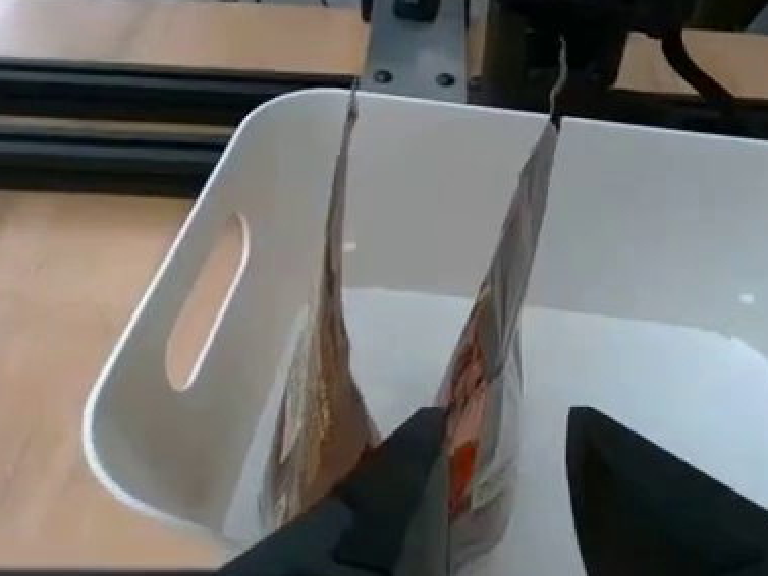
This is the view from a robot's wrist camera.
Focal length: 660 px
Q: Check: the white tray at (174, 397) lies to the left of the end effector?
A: yes
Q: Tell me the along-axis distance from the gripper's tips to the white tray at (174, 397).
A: 45 millimetres
